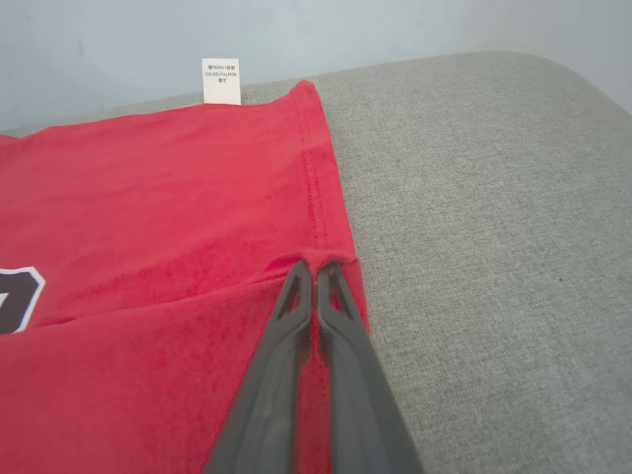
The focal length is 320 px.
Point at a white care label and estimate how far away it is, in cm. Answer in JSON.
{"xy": [222, 74], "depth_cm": 22.2}
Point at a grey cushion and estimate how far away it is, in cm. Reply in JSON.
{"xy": [552, 241], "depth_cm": 15.6}
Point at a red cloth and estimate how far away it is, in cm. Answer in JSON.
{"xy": [163, 208], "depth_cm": 17.2}
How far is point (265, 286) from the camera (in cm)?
13.6
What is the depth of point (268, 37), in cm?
36.5
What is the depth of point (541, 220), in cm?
16.3
